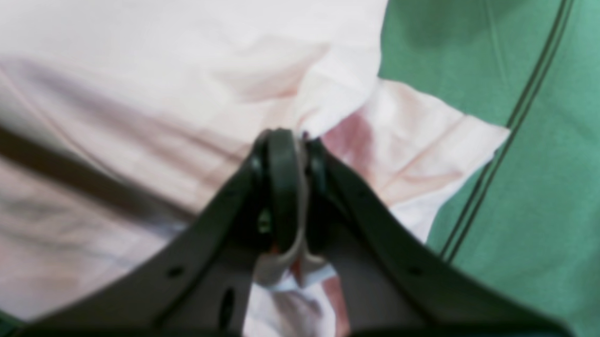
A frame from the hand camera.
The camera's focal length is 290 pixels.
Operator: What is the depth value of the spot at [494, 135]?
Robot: About 19.1 centimetres.
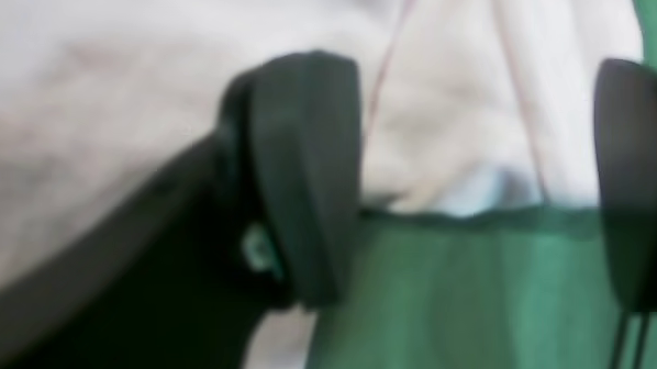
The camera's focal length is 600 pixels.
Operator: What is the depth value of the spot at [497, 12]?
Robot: About 15.6 centimetres.
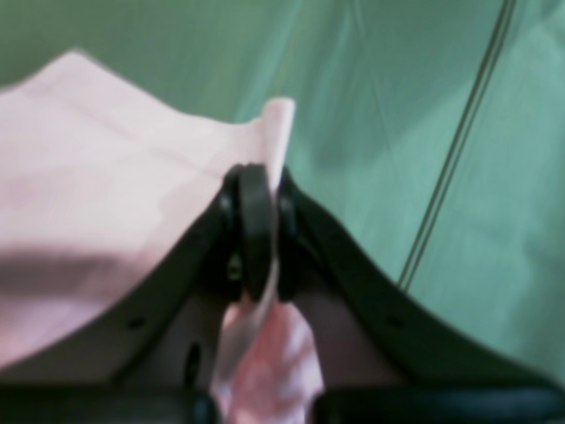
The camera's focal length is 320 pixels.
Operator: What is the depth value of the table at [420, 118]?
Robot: About 22.4 centimetres.
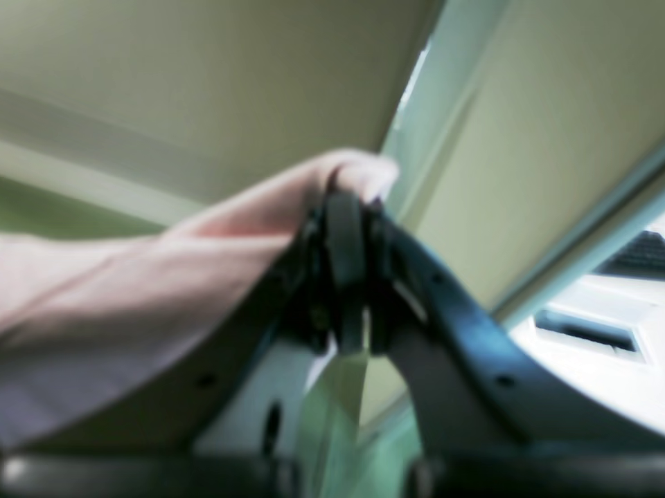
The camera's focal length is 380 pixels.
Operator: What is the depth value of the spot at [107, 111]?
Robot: About 54.2 centimetres.
